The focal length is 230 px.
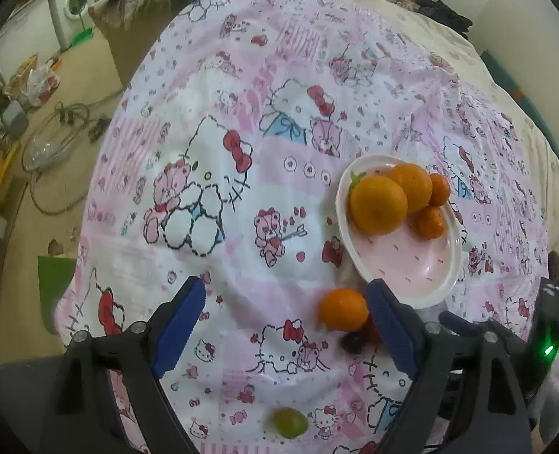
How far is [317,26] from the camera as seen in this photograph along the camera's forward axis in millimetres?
350

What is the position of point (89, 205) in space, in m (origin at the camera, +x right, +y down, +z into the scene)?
(-0.227, -0.023, 0.201)

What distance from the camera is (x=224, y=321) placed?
17.6 cm

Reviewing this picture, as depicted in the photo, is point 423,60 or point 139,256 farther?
point 423,60

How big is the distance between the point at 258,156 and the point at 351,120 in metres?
0.153

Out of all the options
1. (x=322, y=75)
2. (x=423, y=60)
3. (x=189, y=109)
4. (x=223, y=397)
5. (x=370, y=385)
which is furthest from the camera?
(x=423, y=60)

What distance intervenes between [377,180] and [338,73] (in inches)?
10.38

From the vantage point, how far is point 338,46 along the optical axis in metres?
0.341

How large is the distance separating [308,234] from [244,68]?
0.253m

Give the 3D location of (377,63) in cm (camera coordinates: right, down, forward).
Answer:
(19.6, -33.0, 34.5)

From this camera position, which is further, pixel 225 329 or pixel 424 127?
pixel 424 127

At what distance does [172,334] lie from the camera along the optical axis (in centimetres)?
7.4

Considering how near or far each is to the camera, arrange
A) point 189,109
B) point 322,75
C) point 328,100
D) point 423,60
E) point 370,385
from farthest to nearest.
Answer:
1. point 423,60
2. point 322,75
3. point 328,100
4. point 189,109
5. point 370,385

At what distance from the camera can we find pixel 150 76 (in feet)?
0.730

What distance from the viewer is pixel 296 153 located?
243mm

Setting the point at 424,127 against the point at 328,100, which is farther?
the point at 424,127

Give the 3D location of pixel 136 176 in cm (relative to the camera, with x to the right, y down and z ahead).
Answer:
(-15.3, -5.2, 20.5)

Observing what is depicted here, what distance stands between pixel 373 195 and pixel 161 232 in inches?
7.80

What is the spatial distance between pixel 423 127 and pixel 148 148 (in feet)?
1.453

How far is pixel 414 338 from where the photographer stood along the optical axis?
64 mm

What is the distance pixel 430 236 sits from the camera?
247 mm

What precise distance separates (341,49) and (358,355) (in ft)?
1.652

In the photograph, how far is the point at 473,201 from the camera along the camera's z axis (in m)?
0.294
